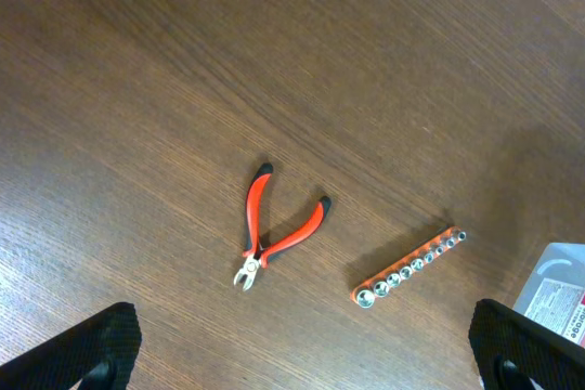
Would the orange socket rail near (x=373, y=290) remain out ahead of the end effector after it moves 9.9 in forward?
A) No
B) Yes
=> A
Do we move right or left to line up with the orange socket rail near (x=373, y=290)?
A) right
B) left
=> A
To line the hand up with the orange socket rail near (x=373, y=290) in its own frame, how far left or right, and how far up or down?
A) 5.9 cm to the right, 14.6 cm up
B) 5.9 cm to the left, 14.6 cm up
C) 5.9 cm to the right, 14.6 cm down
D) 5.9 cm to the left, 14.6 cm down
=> C
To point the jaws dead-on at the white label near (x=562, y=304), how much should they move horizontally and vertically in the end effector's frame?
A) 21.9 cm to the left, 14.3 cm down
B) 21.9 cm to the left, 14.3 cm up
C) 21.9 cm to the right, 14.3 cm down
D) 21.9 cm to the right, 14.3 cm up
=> C
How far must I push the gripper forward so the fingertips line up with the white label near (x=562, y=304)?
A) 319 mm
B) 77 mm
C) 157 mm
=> C
